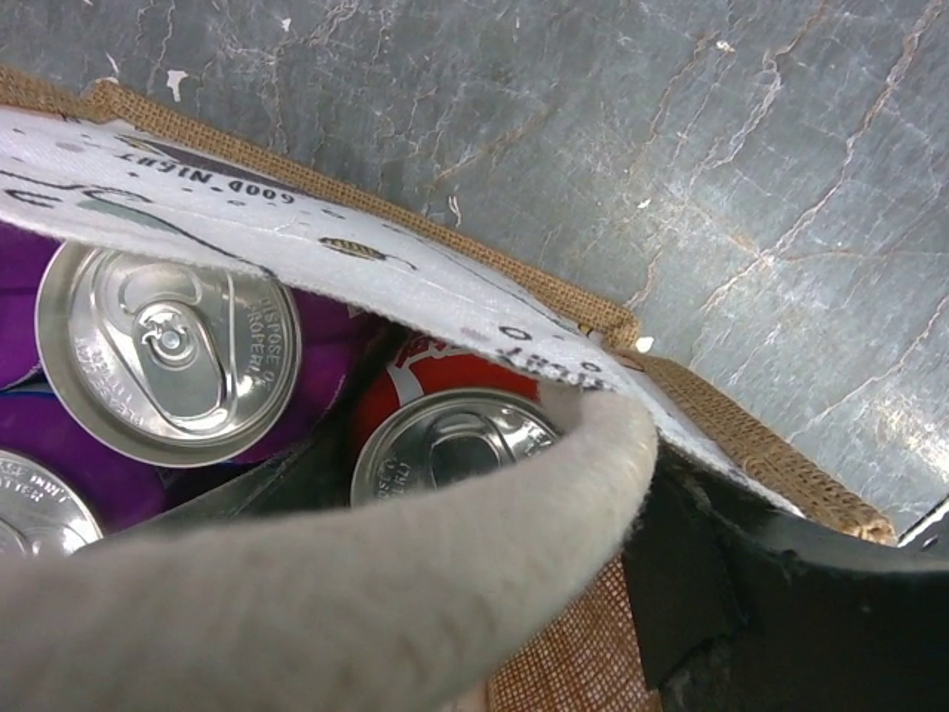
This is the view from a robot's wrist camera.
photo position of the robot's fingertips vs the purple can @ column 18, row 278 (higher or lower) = lower
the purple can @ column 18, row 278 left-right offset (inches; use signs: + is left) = +4
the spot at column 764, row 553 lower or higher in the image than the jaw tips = lower
